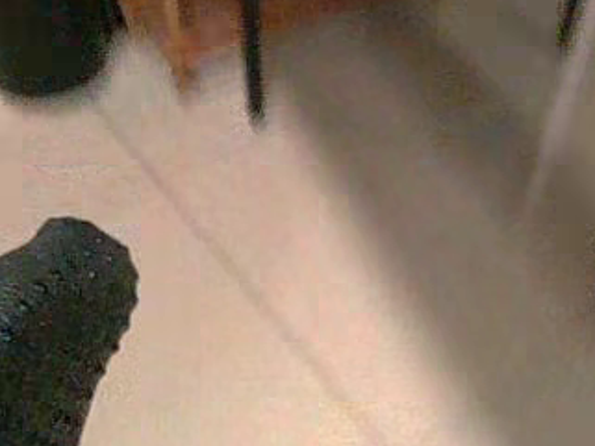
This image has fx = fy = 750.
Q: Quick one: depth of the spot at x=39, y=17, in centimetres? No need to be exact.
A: Depth: 102 cm.
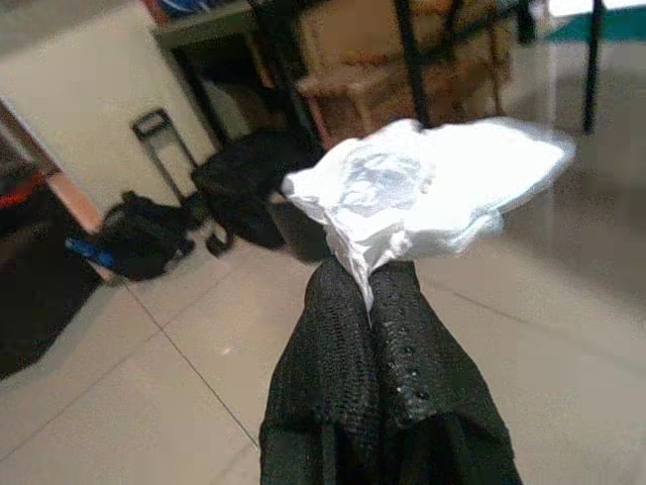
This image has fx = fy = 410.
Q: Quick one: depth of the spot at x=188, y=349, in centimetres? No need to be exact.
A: Depth: 103 cm.
